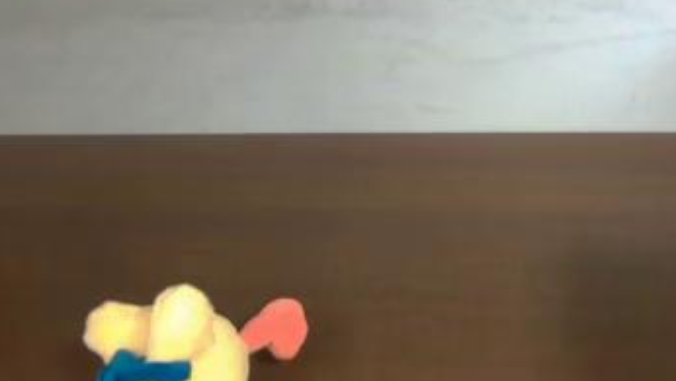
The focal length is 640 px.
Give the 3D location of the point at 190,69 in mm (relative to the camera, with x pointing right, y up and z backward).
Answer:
(-143, 117, -639)

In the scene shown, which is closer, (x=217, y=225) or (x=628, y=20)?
(x=217, y=225)

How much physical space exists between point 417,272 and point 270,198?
16.2 centimetres

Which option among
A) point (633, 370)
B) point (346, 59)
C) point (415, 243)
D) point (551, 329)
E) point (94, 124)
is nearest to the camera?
point (633, 370)

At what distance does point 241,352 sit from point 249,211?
0.22 meters

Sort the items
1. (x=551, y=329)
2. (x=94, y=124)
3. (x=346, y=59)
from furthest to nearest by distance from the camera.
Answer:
(x=94, y=124), (x=346, y=59), (x=551, y=329)

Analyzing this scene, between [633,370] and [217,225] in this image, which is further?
[217,225]

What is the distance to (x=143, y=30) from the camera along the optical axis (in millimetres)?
628

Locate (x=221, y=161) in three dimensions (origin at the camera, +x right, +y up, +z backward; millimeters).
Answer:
(-108, 26, -608)

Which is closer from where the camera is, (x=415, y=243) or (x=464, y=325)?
(x=464, y=325)

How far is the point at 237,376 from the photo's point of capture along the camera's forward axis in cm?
29.7

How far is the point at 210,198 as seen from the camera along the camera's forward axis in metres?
0.54

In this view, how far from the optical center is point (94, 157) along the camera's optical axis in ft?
2.10

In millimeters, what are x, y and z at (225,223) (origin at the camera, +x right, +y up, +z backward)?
(-87, -27, -501)

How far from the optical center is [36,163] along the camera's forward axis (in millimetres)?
639

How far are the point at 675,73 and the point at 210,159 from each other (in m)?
0.43

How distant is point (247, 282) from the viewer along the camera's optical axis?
0.43 meters

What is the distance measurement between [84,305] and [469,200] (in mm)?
290

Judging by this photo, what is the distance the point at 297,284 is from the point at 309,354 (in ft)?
0.23

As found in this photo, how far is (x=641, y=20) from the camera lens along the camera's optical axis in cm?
54.2

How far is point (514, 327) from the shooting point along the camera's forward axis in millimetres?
362

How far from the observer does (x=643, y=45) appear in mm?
551

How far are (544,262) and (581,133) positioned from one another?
22.6 cm
